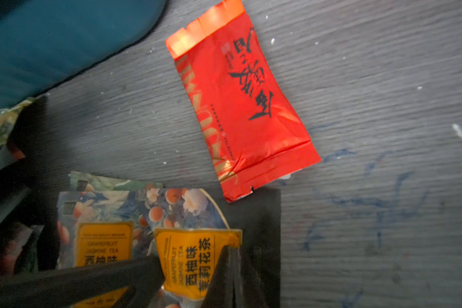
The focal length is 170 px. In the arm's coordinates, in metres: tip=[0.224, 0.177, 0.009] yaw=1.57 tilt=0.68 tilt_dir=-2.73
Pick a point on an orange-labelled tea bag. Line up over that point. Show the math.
Orange-labelled tea bag: at (192, 263)
Spot straight below the gripper: (239, 253)
Gap right in the image ≈ -0.022 m
Gap up in the image ≈ -0.004 m
Image right, in the arm's axes = (cos(yaw), sin(yaw)) = (cos(1.57), sin(1.57)) = (0.001, 1.000)
Image up, in the arm's axes = (-sin(yaw), cos(yaw)) = (-1.000, 0.001)
Move = gap right · image right + gap up · image up = -0.022 · (0.001, 1.000) + (-0.004) · (-1.000, 0.001) = (0.004, -0.022) m
Goal = tip + move = (0.224, 0.177) + (0.004, -0.022) = (0.228, 0.155) m
Length of the move = √(0.004² + (-0.022)²) = 0.022 m
Lined up to begin with (within 0.02 m)? 0.022 ≥ 0.02, so no
